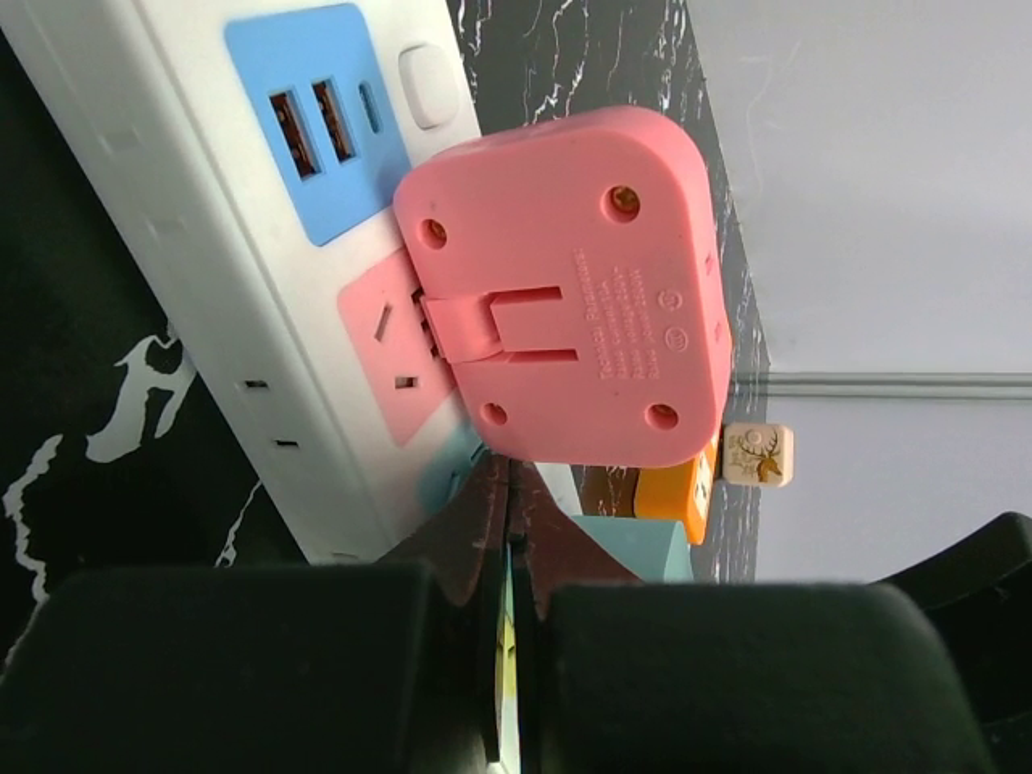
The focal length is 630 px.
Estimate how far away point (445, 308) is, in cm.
12.3
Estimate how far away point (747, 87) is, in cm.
50.3
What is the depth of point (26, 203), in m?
0.093
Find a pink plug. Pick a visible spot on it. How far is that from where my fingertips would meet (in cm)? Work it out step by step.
Where the fingertips would meet: pixel (510, 474), depth ≈ 14.9 cm
Pink plug: pixel (565, 291), depth ≈ 11.1 cm
Ahead = object depth − fingertip depth = 11.1 − 14.9 = -3.8 cm
Right of the fingertips ≈ 1.0 cm
Down from the fingertips ≈ -3.7 cm
Total distance = √(ahead² + right² + down²) = √((-3.8)² + 1.0² + (-3.7)²) = 5.4 cm
